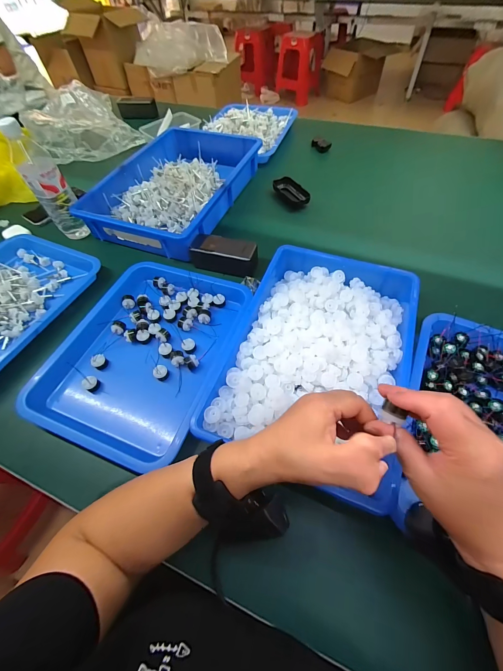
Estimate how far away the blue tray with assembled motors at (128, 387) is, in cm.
45.7
